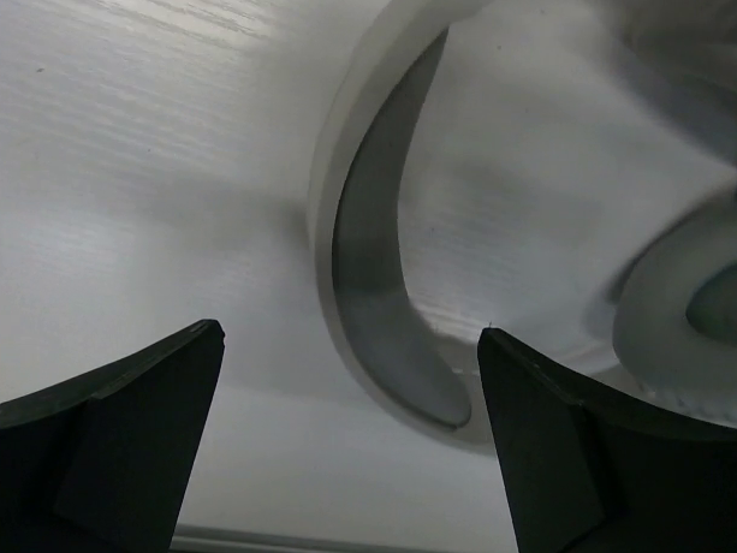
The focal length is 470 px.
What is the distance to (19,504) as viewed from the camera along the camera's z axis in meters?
0.065

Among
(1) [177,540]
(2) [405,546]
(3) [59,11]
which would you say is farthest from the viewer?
(2) [405,546]

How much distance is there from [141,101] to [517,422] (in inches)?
5.95

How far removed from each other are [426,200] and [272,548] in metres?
0.207

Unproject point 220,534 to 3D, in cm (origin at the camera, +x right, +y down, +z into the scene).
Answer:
(-7.8, 13.6, 24.6)

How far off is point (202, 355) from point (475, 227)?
11.5 centimetres

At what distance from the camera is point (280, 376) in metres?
0.209

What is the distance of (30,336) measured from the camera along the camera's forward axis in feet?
0.607

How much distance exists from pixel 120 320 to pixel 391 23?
5.91 inches

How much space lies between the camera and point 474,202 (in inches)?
7.36

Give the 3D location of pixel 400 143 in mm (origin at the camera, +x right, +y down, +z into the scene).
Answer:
(12, -48, 170)

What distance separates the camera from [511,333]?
0.216 m

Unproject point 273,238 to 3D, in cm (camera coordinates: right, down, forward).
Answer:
(-3.7, -1.5, 18.2)

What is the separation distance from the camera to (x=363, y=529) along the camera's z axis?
25.8 cm

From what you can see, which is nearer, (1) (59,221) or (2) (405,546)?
(1) (59,221)

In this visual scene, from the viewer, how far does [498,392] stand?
0.411 ft

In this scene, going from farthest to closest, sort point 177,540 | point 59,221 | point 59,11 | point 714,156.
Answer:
point 177,540 → point 714,156 → point 59,221 → point 59,11

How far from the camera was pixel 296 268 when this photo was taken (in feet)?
0.619

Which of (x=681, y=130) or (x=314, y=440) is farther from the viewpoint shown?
(x=314, y=440)

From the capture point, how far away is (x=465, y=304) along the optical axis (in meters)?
0.206

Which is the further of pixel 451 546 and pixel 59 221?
pixel 451 546

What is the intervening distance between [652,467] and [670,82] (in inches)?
6.82

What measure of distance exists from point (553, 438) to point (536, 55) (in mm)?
136
